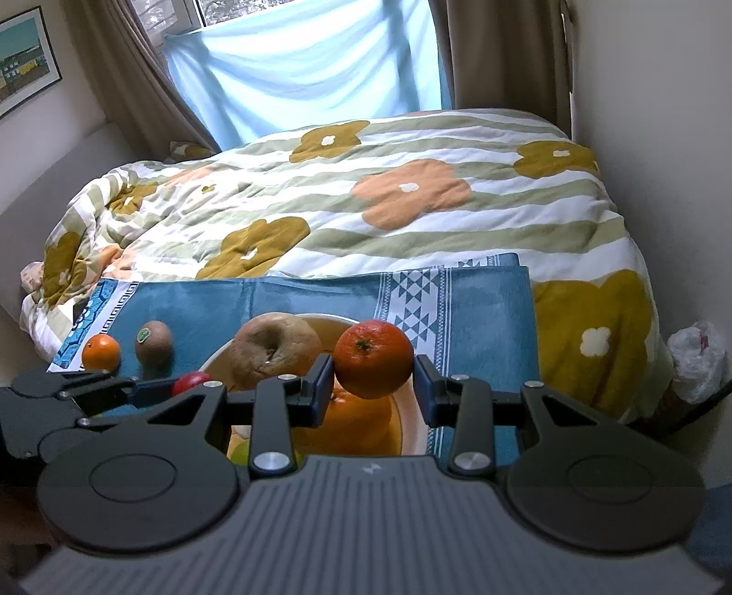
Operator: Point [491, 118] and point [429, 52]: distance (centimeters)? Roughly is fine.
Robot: 51 cm
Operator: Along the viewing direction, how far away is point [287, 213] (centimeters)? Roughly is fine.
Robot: 84 cm
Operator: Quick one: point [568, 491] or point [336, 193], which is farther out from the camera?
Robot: Point [336, 193]
